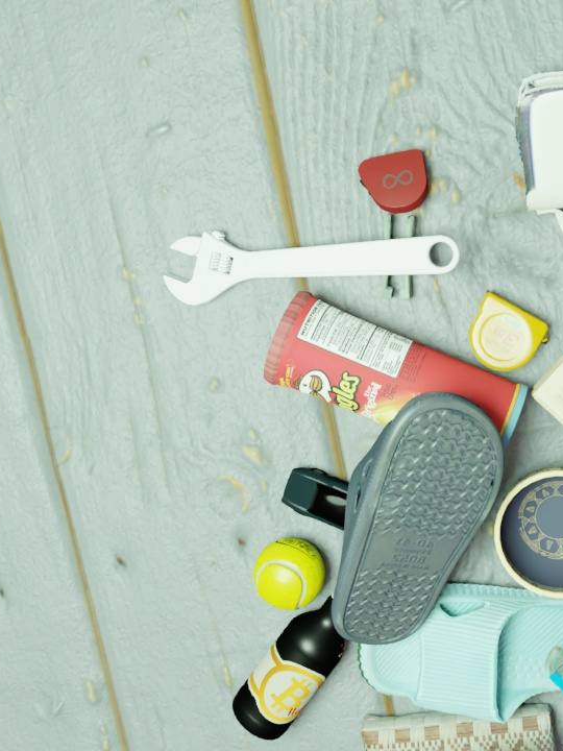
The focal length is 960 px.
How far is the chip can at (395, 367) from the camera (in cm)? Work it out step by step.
Opposite edges: (275, 330), (513, 432)
Physical span parallel to the image plane ≈ 22.4 cm
Span in pixels = √((513 − 275)² + (432 − 330)²) = 259 px
Distance from the camera = focal length × physical span / span in pixels = 960 × 22.4 / 259 = 83.0 cm
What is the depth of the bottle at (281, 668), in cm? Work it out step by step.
Opposite edges: (331, 599), (239, 723)
Physical span parallel to the image plane ≈ 14.4 cm
Span in pixels = √((331 − 239)² + (723 − 599)²) = 154 px
Distance from the camera = focal length × physical span / span in pixels = 960 × 14.4 / 154 = 89.8 cm
